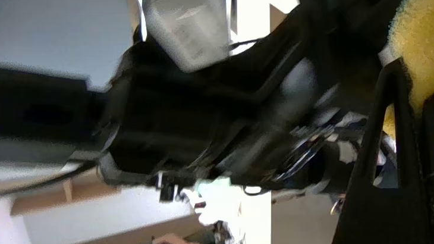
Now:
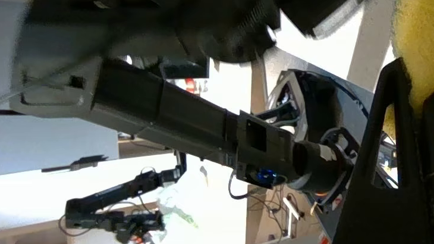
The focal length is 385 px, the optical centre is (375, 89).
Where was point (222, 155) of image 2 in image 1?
[226, 173]
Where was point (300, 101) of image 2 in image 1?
hidden
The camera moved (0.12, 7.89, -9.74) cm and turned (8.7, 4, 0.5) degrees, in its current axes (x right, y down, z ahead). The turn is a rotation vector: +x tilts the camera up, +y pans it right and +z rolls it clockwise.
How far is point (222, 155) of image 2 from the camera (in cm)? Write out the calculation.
Match in image 1: (226, 173)
Lens distortion: small
Corrected for the turn = (226, 173) rotated by (-8.7, -4, -0.5) degrees = (187, 242)
Shift in y = 242 - 155 = 87 px
Pixels from centre = 242 - 89 = 153 px
Depth = (focal length · move down - pixels from centre · move ahead) / shift = (385 · 7.89 - 153 · (-9.74)) / 87 = (3037.65 - (-1490.22)) / 87 = 4527.87 / 87 = 52.0 cm
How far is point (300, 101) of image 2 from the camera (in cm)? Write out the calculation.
Match in image 1: hidden, so can't triangulate
Depth by eye ≈ 233.3 cm
